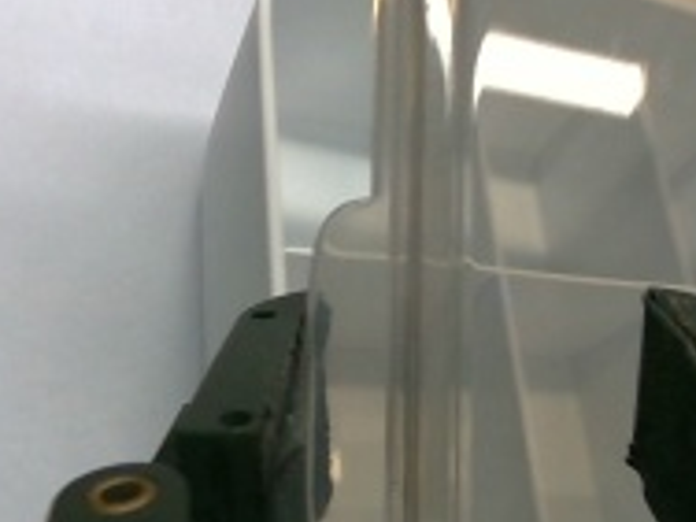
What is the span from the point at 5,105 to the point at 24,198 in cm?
2.8

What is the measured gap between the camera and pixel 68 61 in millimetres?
233

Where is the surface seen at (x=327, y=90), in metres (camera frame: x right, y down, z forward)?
(-0.005, -0.048, 0.231)

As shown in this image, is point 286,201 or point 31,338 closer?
point 31,338

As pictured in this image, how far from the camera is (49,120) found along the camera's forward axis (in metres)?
0.22

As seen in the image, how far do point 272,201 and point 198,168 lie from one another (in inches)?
3.74

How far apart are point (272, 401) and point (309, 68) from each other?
0.521ft

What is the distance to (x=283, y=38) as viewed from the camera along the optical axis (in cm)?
20.6

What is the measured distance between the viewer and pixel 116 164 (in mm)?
226

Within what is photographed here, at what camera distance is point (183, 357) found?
0.21 meters

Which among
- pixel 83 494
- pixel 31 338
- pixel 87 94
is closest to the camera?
pixel 83 494

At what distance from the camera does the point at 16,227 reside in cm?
20.7

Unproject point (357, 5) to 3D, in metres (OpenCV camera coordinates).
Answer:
(0.003, -0.064, 0.205)

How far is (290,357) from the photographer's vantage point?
8.5 cm

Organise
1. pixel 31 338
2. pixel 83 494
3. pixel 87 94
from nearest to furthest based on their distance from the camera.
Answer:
1. pixel 83 494
2. pixel 31 338
3. pixel 87 94

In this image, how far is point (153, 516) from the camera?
0.07 m

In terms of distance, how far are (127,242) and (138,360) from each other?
33 mm

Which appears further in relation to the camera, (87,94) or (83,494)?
(87,94)

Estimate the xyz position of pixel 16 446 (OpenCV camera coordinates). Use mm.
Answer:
(-74, 42, 186)

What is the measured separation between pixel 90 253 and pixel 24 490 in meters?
0.06

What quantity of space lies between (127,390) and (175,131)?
78mm

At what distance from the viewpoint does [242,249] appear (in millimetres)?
163
